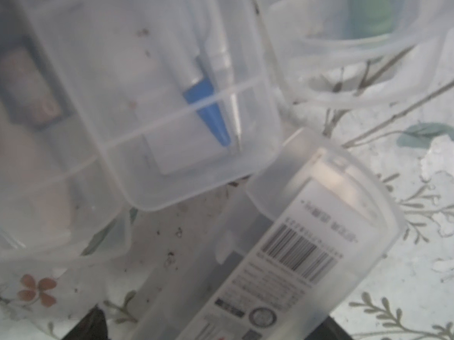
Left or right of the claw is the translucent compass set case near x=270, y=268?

right

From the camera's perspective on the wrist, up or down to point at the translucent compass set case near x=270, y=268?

up

